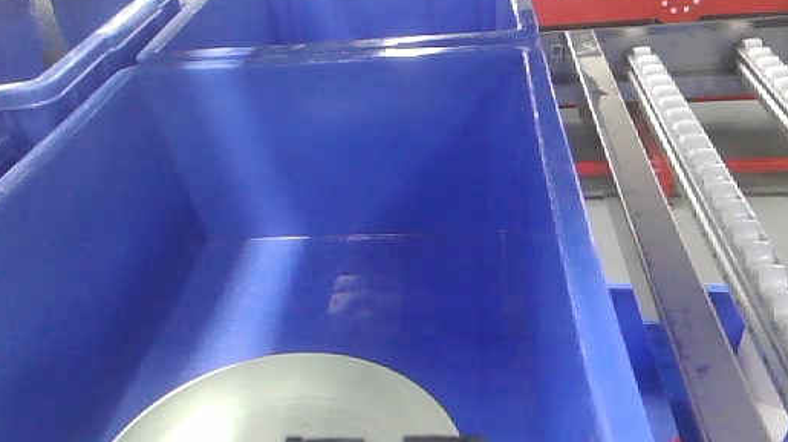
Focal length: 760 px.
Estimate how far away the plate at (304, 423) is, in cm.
44.8
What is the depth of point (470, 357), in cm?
55.7
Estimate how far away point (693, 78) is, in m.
1.108
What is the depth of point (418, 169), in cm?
66.8
